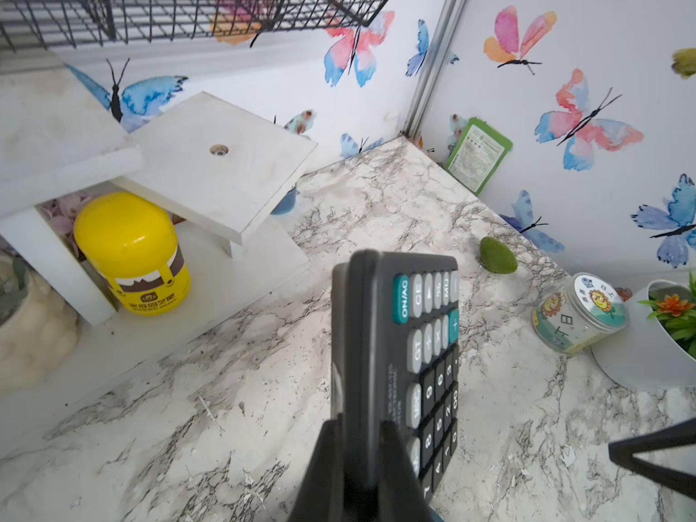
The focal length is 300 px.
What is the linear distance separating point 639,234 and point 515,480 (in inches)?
17.73

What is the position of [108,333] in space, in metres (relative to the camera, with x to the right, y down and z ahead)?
(-0.246, 0.070, 0.320)

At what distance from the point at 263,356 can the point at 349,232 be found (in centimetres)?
22.6

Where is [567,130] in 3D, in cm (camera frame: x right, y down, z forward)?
(39.1, -21.8, 53.5)

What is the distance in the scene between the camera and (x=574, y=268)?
0.610 metres

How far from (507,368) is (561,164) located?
1.252 feet

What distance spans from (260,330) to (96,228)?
186 mm

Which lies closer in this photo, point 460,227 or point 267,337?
point 267,337

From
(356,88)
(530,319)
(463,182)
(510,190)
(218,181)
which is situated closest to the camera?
(218,181)

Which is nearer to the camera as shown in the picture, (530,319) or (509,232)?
(530,319)

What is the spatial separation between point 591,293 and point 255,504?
1.571 ft

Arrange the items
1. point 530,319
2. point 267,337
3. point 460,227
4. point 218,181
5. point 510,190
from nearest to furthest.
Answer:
point 218,181, point 267,337, point 530,319, point 460,227, point 510,190

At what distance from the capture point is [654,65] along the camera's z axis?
429 mm

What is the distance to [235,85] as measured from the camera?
1.256ft

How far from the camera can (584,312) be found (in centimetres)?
40.2

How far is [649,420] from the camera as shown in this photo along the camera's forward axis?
1.402ft

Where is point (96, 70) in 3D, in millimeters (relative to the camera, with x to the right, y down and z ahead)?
(-234, -166, 291)

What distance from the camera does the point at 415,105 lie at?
66.6 cm

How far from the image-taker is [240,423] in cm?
31.5

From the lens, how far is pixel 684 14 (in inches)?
15.39

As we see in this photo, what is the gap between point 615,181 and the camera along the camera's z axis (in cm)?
51.1

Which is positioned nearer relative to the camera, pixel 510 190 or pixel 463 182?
pixel 510 190

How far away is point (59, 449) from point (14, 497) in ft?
0.118
